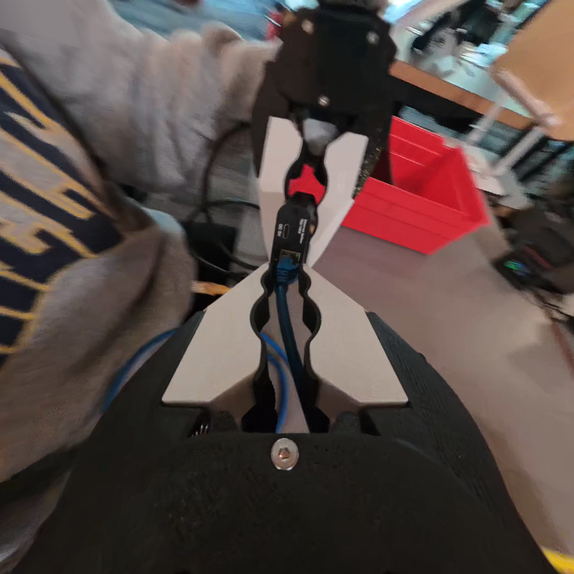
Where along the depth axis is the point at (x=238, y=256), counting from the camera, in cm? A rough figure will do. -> About 33 centimetres from the camera.
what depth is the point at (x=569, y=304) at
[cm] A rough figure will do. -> The depth is 49 centimetres.
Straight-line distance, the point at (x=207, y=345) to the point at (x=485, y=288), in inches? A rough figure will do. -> My estimate is 21 inches.
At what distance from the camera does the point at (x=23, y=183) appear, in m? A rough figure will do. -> I'd say 0.16 metres.
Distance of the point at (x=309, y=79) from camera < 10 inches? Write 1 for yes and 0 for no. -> 1
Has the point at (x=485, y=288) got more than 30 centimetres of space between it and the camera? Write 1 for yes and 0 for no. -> 1
